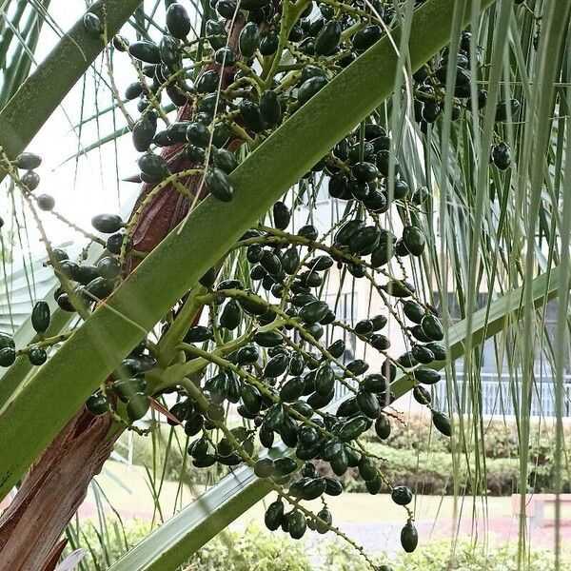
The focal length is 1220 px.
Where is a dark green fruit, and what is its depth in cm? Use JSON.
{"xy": [144, 133], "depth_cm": 72.7}
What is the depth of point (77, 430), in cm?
81.5
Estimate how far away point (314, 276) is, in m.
0.84
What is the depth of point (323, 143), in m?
0.64
